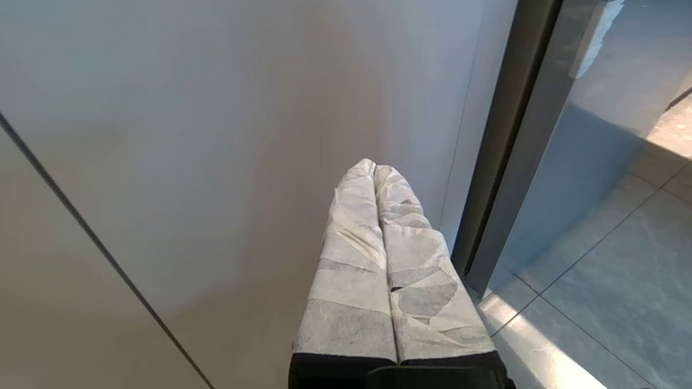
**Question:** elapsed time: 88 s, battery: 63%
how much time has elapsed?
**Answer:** 88 seconds

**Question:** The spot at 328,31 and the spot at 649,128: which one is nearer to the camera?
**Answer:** the spot at 328,31

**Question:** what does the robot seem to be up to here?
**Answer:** unclear, maybe approaching a smooth panel

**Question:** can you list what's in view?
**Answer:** there's a gripper with fingers wrapped in whitish tape, a smooth pale panel with a dark seam, a dark vertical frame, a glass-like pane and a grey tiled floor.

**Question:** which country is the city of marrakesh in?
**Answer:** marrakesh is in morocco.

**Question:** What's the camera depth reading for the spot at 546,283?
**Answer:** 961 millimetres

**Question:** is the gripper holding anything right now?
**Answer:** no, nothing visible

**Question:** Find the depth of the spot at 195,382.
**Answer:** 520 millimetres

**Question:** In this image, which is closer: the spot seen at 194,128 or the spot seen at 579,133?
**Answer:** the spot seen at 194,128

